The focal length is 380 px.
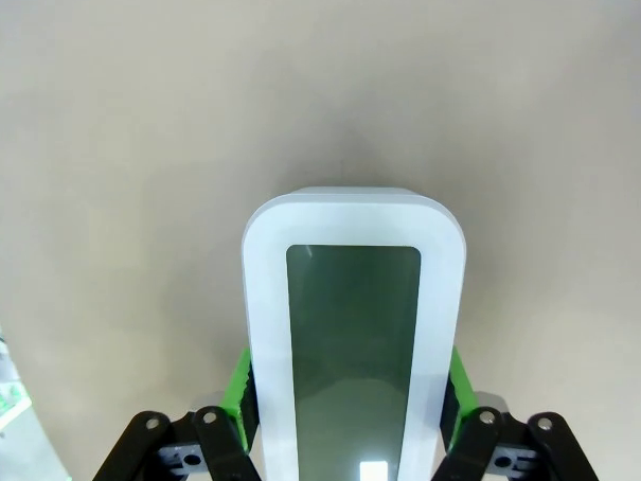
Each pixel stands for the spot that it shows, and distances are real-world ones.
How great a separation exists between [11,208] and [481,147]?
268 millimetres

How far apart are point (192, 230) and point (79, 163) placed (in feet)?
0.250

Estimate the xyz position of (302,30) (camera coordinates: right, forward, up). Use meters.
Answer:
(-0.008, 0.153, 0.093)

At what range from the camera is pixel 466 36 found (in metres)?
0.147

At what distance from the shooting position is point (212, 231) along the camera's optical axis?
178mm

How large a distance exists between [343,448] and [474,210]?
11.6cm

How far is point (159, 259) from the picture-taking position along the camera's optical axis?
0.605 feet

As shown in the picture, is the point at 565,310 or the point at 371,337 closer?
the point at 371,337

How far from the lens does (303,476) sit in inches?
4.81

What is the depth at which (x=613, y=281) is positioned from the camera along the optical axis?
0.167 meters

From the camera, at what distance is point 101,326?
198 millimetres

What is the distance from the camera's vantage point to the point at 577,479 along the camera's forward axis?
6.5cm

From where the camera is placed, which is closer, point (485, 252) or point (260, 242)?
point (260, 242)

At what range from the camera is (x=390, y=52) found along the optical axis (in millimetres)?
152

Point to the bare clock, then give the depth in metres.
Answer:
(353, 338), 0.108 metres

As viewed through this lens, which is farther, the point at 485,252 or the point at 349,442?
the point at 485,252

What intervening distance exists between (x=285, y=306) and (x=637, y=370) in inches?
9.32

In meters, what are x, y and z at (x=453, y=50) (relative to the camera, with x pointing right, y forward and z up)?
(0.059, 0.149, 0.085)
